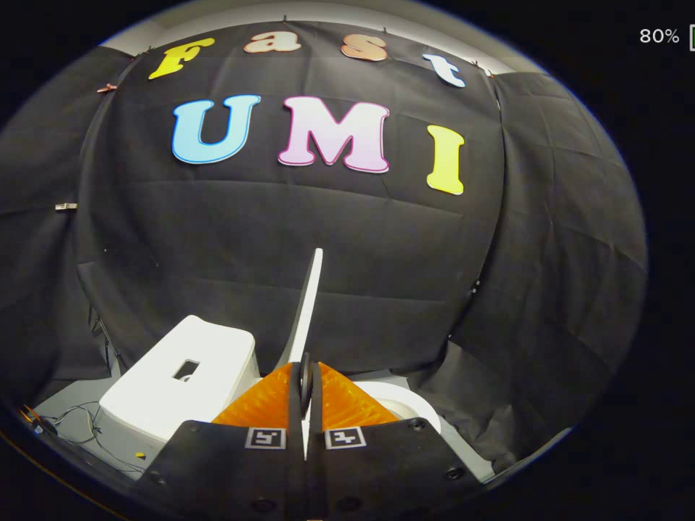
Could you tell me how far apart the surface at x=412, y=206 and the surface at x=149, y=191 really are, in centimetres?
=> 105 cm.
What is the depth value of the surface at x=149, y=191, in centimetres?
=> 65 cm.
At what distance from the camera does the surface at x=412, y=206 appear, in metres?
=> 0.84 m.
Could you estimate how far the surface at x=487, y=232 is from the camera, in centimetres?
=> 91 cm.
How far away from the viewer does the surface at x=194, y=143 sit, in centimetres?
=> 64 cm.
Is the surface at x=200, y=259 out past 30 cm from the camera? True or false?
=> True.
